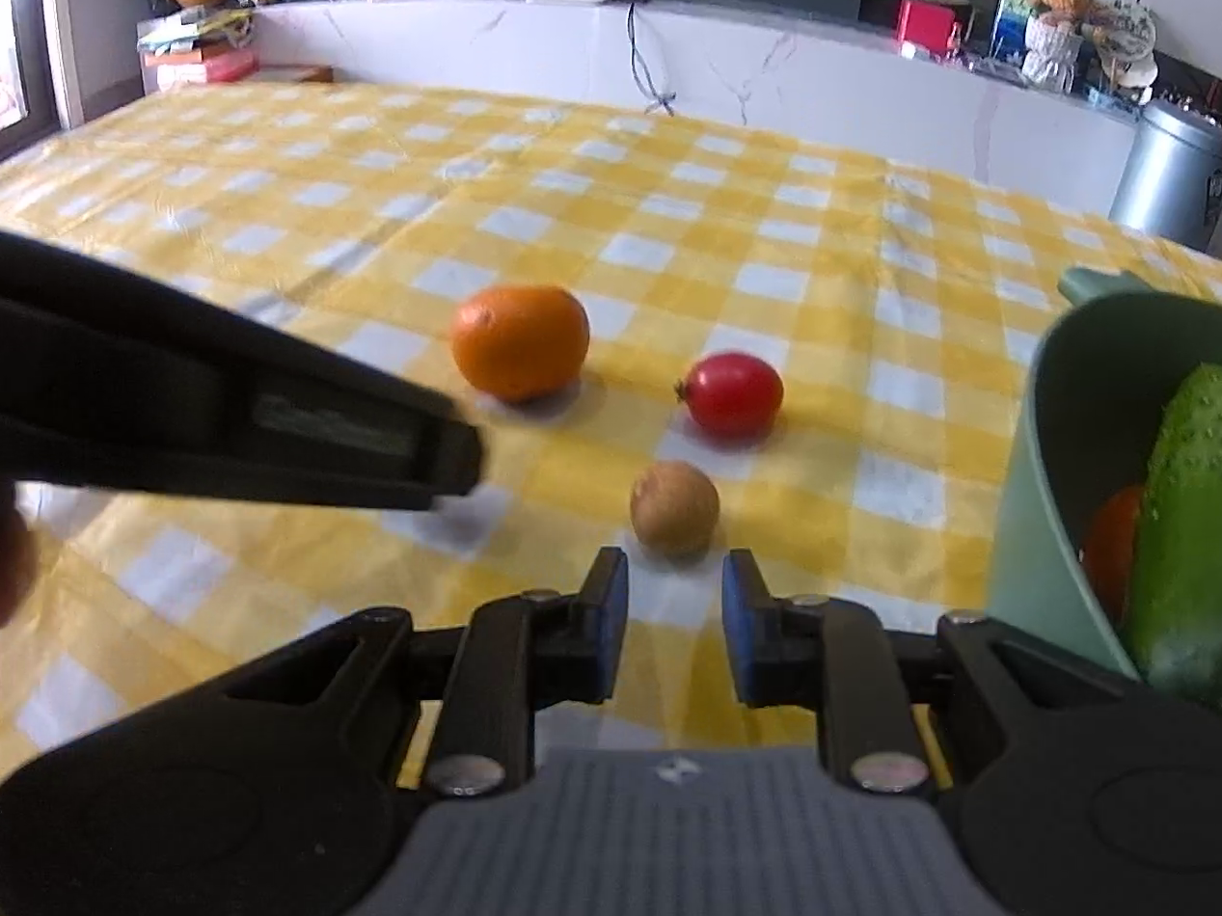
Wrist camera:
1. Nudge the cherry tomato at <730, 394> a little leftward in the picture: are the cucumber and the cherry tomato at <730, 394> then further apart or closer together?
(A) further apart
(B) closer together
A
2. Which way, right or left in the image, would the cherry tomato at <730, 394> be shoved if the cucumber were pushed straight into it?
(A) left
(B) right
A
